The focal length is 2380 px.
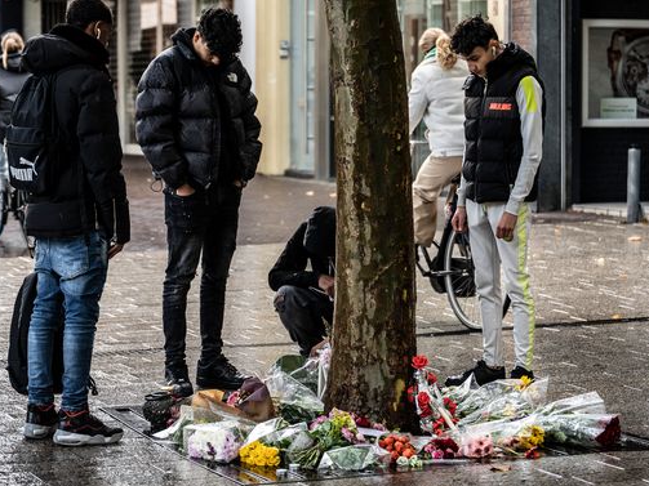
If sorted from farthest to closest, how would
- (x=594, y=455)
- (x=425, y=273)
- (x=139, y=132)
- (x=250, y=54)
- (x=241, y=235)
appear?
(x=250, y=54) → (x=241, y=235) → (x=425, y=273) → (x=139, y=132) → (x=594, y=455)

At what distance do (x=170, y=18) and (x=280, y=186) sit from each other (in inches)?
372

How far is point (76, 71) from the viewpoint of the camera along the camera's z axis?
10582 mm

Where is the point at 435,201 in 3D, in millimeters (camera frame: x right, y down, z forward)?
(739, -275, 15873)

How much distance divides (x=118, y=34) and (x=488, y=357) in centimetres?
3425

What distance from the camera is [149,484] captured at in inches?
370

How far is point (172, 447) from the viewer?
407 inches

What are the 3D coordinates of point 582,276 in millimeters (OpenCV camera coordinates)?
(2040, 265, 18853)

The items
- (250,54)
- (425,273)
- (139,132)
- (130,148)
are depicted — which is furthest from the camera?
(130,148)

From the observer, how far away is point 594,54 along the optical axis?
90.5 ft

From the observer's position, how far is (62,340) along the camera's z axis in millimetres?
10926

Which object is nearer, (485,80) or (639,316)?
(485,80)

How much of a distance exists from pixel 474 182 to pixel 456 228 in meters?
0.65

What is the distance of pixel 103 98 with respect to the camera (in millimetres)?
10527

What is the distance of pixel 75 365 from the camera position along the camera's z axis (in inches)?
420

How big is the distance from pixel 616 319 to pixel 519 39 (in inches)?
485

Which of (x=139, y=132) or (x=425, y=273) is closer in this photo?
(x=139, y=132)

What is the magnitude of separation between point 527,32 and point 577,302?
35.9 ft

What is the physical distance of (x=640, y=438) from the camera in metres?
10.5

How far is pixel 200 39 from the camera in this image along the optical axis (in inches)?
468

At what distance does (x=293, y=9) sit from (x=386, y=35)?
25.5 meters

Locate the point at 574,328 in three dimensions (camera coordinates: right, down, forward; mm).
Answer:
(1599, 544, 15240)
